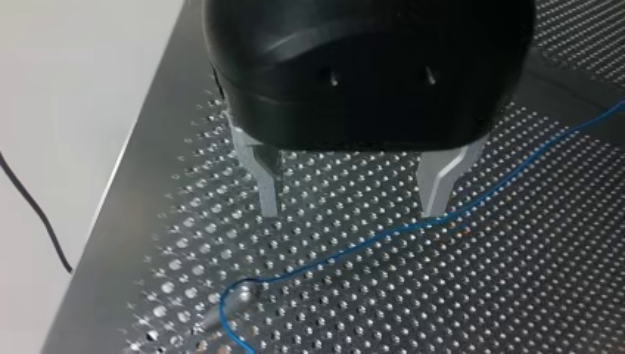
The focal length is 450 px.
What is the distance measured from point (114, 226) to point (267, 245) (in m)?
0.135

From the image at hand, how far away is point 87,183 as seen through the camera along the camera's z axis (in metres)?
0.392

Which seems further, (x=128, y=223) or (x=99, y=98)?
(x=99, y=98)

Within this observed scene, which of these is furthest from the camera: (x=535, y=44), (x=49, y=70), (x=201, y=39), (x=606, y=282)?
(x=535, y=44)

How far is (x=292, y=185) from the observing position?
0.461 meters

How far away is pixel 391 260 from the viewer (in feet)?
1.545

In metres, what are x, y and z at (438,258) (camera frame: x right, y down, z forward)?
(0.133, 0.075, 0.493)

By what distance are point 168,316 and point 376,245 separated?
21.7 centimetres

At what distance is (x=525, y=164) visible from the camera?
595 mm

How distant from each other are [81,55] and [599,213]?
66.3 centimetres

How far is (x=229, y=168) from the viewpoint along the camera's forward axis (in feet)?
1.451

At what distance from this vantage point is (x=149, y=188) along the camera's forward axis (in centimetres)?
40.7

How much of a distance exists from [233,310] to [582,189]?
0.508 metres

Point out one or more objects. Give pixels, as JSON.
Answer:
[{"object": "blue cable", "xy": [383, 235]}]

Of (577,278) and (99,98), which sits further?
(577,278)

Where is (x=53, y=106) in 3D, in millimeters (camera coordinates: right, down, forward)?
(-241, -77, 410)

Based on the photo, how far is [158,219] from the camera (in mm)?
400

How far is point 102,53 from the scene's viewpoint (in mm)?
449
